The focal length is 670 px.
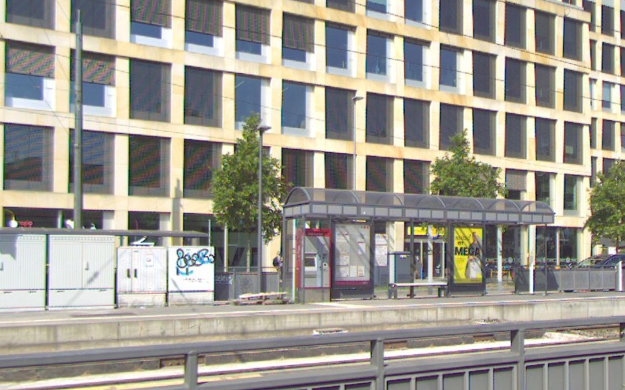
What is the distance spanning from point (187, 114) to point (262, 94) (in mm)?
4391

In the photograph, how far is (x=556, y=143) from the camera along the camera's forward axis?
47223mm

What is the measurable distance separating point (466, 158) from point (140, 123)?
16841mm

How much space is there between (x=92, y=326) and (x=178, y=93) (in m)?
25.1

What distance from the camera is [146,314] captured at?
12.9 m

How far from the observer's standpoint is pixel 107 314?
12781 mm

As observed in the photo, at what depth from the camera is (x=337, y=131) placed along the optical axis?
40.1 metres

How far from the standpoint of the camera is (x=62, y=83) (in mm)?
33758

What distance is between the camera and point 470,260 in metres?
21.0

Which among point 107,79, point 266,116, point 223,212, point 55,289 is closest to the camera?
point 55,289

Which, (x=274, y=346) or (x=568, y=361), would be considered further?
(x=274, y=346)

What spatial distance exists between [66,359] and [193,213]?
32.8m

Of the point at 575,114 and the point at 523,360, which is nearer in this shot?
the point at 523,360

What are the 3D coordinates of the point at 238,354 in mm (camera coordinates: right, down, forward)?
(-1165, 2465, 10796)

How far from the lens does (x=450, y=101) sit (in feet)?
143

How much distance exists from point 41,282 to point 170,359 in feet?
24.4

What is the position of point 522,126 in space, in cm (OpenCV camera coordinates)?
(1480, -469, 4610)

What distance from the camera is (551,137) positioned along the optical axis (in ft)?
155

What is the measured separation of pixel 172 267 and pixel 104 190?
1858 centimetres

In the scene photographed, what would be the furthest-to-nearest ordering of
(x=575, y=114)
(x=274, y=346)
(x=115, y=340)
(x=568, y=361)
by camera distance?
(x=575, y=114)
(x=115, y=340)
(x=274, y=346)
(x=568, y=361)

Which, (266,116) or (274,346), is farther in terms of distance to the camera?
(266,116)

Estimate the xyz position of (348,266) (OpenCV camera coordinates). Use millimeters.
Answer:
(1055, 1989, 19259)

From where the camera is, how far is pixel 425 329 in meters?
14.1
